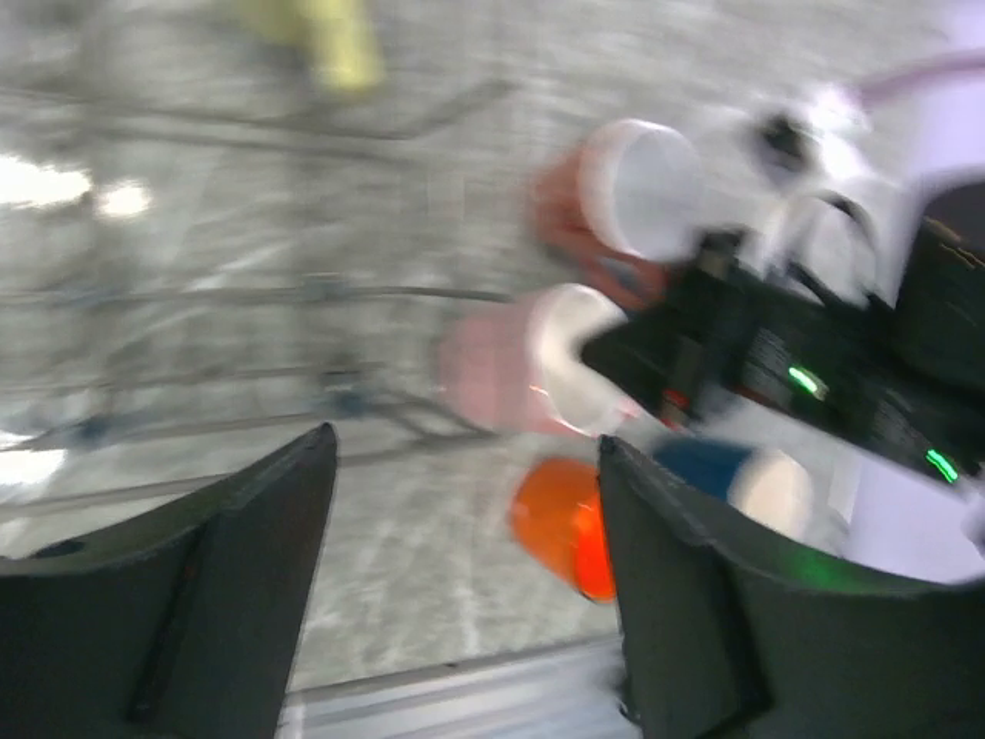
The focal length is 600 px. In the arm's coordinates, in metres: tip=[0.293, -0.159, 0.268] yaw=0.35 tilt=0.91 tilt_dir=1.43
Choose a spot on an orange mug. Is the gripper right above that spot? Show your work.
Orange mug: at (556, 511)
Spot straight below the gripper: (262, 360)
Error right in the image ≈ 0.180 m
Error up in the image ≈ -0.106 m
Image right, in the arm's axes = (cos(yaw), sin(yaw)) = (cos(0.35), sin(0.35)) = (0.939, 0.343)
Image up, in the arm's axes = (-sin(yaw), cos(yaw)) = (-0.343, 0.939)
Move = error right × image right + error up × image up = 0.180 × (0.939, 0.343) + (-0.106) × (-0.343, 0.939) = (0.205, -0.038) m
New position = tip + move = (0.293, -0.159) + (0.205, -0.038) = (0.498, -0.197) m
Distance to move = √(0.205² + (-0.038)²) = 0.208 m
Lined up (within 0.02 m)? 0.208 ≥ 0.02, so no
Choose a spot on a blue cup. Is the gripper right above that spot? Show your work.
Blue cup: at (764, 484)
Spot straight below the gripper: (262, 360)
Error right in the image ≈ 0.343 m
Error up in the image ≈ -0.098 m
Image right, in the arm's axes = (cos(yaw), sin(yaw)) = (cos(0.35), sin(0.35)) = (0.939, 0.343)
Image up, in the arm's axes = (-sin(yaw), cos(yaw)) = (-0.343, 0.939)
Move = error right × image right + error up × image up = 0.343 × (0.939, 0.343) + (-0.098) × (-0.343, 0.939) = (0.356, 0.026) m
New position = tip + move = (0.293, -0.159) + (0.356, 0.026) = (0.649, -0.133) m
Distance to move = √(0.356² + 0.026²) = 0.357 m
Lined up (within 0.02 m)? 0.357 ≥ 0.02, so no
